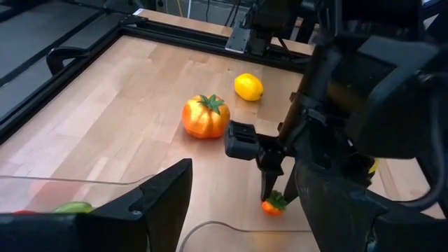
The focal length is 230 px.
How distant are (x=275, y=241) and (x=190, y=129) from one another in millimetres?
208

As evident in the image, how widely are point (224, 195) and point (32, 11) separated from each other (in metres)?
3.120

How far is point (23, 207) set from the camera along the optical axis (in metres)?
0.285

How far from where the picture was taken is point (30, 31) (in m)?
2.095

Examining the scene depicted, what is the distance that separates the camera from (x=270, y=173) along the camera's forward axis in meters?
0.262

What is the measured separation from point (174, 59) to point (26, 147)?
33.7cm

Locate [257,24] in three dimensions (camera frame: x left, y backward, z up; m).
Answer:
(-0.074, -0.519, 0.240)

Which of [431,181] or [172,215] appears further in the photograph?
[431,181]

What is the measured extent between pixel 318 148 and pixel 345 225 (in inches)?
5.74

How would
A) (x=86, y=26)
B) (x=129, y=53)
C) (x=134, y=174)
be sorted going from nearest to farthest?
(x=134, y=174) → (x=129, y=53) → (x=86, y=26)

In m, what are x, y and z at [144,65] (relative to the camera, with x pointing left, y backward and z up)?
(0.187, -0.515, 0.143)

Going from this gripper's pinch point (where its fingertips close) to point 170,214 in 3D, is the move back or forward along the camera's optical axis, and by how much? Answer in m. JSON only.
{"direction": "back", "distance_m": 0.035}

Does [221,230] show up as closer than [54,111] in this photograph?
Yes

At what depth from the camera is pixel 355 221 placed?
6.5cm

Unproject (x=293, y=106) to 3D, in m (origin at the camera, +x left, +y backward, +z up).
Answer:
(-0.070, -0.235, 0.022)

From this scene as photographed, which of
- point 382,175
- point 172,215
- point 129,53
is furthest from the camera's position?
point 129,53

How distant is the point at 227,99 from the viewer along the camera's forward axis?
18.74 inches

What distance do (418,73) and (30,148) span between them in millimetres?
465

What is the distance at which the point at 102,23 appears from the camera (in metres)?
2.376

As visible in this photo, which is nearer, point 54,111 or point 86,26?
point 54,111

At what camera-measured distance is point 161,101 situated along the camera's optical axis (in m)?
0.446

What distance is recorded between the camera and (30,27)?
214.0 centimetres

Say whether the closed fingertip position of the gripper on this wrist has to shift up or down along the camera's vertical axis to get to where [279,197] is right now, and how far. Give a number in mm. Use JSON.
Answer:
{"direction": "down", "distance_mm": 74}

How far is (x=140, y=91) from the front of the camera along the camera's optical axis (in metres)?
0.457

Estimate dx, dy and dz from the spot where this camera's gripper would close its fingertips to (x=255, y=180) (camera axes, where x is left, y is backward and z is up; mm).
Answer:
(-37, -246, -63)

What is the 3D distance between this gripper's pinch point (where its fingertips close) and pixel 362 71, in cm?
11.7

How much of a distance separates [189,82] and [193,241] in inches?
12.82
